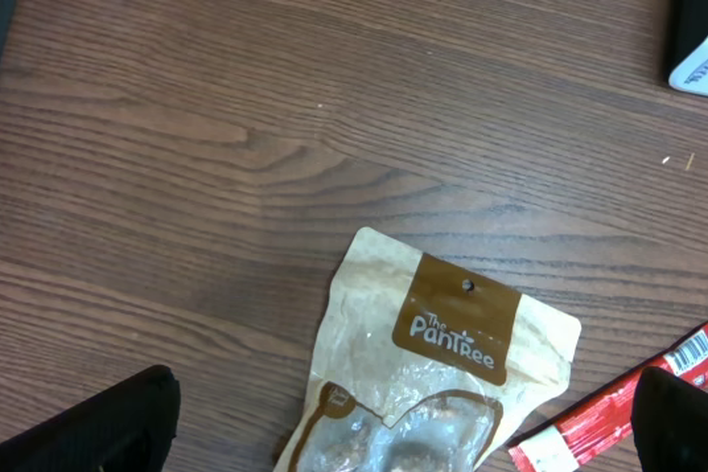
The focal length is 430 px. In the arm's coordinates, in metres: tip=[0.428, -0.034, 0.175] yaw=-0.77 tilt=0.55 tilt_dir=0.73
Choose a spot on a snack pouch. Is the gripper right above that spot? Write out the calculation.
Snack pouch: at (444, 351)
Going straight down, the gripper lands at: (387, 322)
Error right in the image ≈ 0.033 m
Error up in the image ≈ -0.015 m
Image right, in the arm's axes = (cos(yaw), sin(yaw)) = (cos(-0.77), sin(-0.77)) = (0.718, -0.696)
Image up, in the arm's axes = (-sin(yaw), cos(yaw)) = (0.696, 0.718)
Move = error right · image right + error up · image up = 0.033 · (0.718, -0.696) + (-0.015) · (0.696, 0.718) = (0.013, -0.034) m
Target = tip + move = (0.428, -0.034) + (0.013, -0.034) = (0.441, -0.068) m
Length of the move = √(0.013² + (-0.034)²) = 0.036 m
Lined up (within 0.02 m)? 0.036 ≥ 0.02, so no
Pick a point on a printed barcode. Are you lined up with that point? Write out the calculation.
Printed barcode: at (694, 351)
Going straight down, the gripper lands at: (387, 322)
Error right in the image ≈ 0.198 m
Error up in the image ≈ -0.019 m
Image right, in the arm's axes = (cos(yaw), sin(yaw)) = (cos(-0.77), sin(-0.77)) = (0.718, -0.696)
Image up, in the arm's axes = (-sin(yaw), cos(yaw)) = (0.696, 0.718)
Move = error right · image right + error up · image up = 0.198 · (0.718, -0.696) + (-0.019) · (0.696, 0.718) = (0.129, -0.151) m
Target = tip + move = (0.428, -0.034) + (0.129, -0.151) = (0.557, -0.185) m
Length of the move = √(0.129² + (-0.151)²) = 0.199 m
Lined up (within 0.02 m)? 0.199 ≥ 0.02, so no
